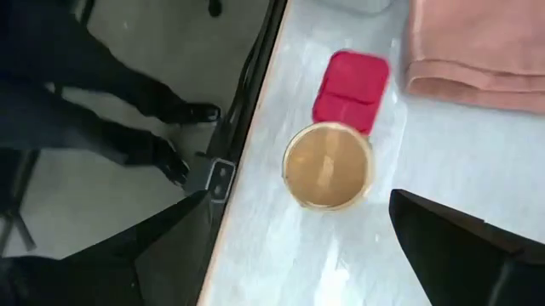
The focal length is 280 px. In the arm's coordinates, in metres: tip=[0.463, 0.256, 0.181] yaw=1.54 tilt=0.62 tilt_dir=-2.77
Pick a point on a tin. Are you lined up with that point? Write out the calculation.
Tin: at (351, 81)
Where the gripper would land, going straight down: (324, 205)
Offset right in the image ≈ 0.021 m
Offset up in the image ≈ 0.096 m
Image right, in the arm's axes = (cos(yaw), sin(yaw)) = (cos(1.54), sin(1.54)) = (0.031, 1.000)
Image up, in the arm's axes = (-sin(yaw), cos(yaw)) = (-1.000, 0.031)
Move = offset right × image right + offset up × image up = 0.021 × (0.031, 1.000) + 0.096 × (-1.000, 0.031) = (-0.095, 0.024) m
New position = tip + move = (0.463, 0.256) + (-0.095, 0.024) = (0.368, 0.280) m
Length of the move = √((-0.095)² + 0.024²) = 0.098 m
Lined up (within 0.02 m)? 0.098 ≥ 0.02, so no
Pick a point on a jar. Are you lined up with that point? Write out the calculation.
Jar: at (328, 166)
Where the gripper would land, going straight down: (324, 205)
Offset right in the image ≈ 0.003 m
Offset up in the image ≈ 0.025 m
Image right, in the arm's axes = (cos(yaw), sin(yaw)) = (cos(1.54), sin(1.54)) = (0.031, 1.000)
Image up, in the arm's axes = (-sin(yaw), cos(yaw)) = (-1.000, 0.031)
Move = offset right × image right + offset up × image up = 0.003 × (0.031, 1.000) + 0.025 × (-1.000, 0.031) = (-0.025, 0.004) m
New position = tip + move = (0.463, 0.256) + (-0.025, 0.004) = (0.438, 0.260) m
Length of the move = √((-0.025)² + 0.004²) = 0.025 m
Lined up (within 0.02 m)? 0.025 ≥ 0.02, so no
